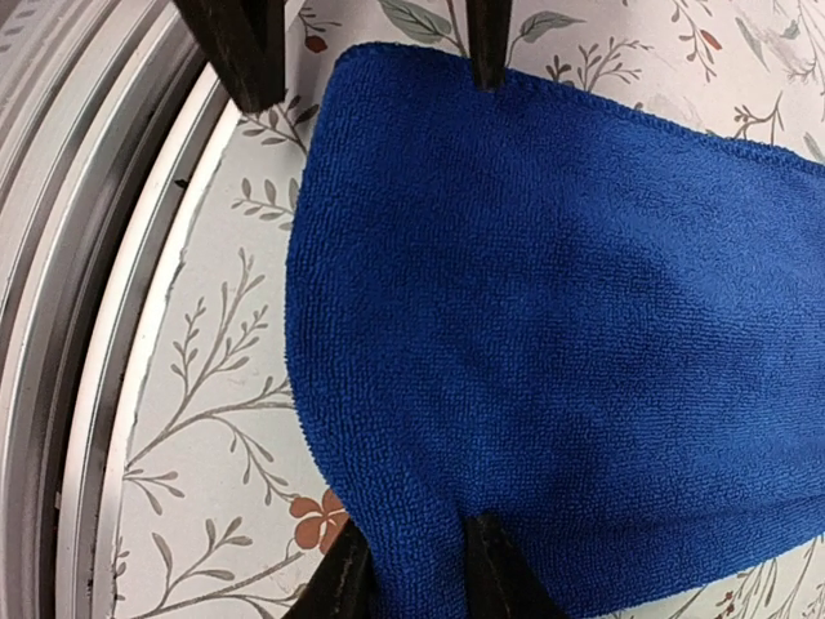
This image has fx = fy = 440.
Query: What is the fingertip distance to the plain royal blue terry towel at pixel (557, 290) (cm)? Digits only.
Result: 6.5
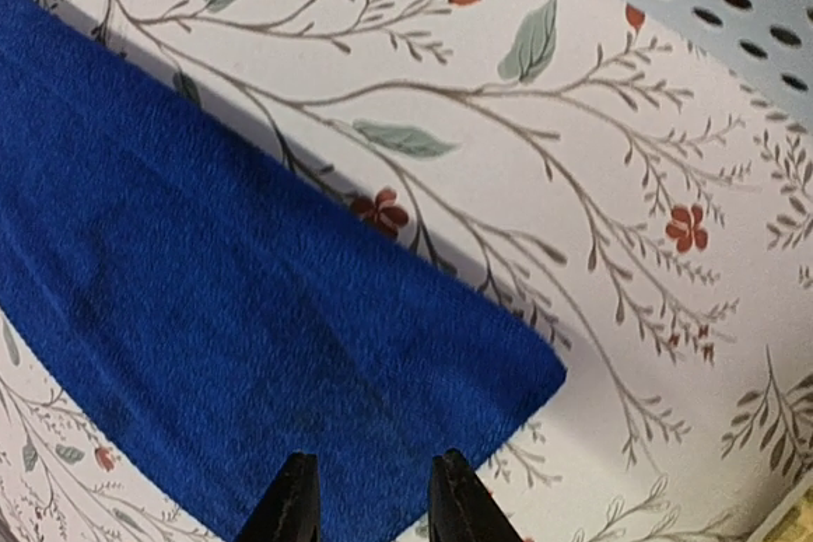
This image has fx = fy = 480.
Query: What is the fingertip distance to the blue towel at pixel (227, 321) (cm)? Digits only.
Result: 7.2
